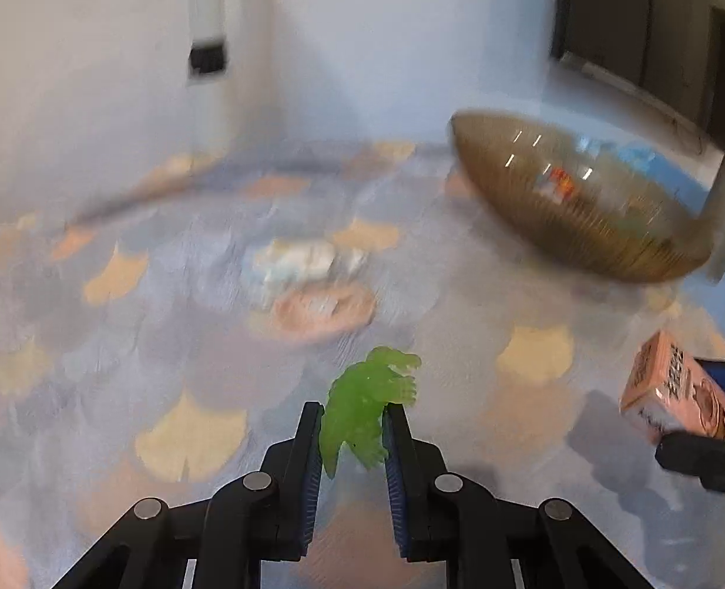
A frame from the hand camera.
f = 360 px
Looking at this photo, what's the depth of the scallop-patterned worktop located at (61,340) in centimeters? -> About 17.2 cm.
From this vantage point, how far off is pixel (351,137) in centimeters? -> That's 40.0 cm.
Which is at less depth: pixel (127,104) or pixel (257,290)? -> Pixel (257,290) is the nearer one.
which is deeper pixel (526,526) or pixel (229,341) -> Pixel (229,341), it's more distant.
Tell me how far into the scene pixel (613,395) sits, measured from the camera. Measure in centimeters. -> Roughly 17.1 cm from the viewpoint.
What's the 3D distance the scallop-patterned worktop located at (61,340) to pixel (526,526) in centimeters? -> About 25.7 cm apart.
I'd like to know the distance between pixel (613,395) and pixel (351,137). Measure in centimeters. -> My estimate is 37.1 cm.
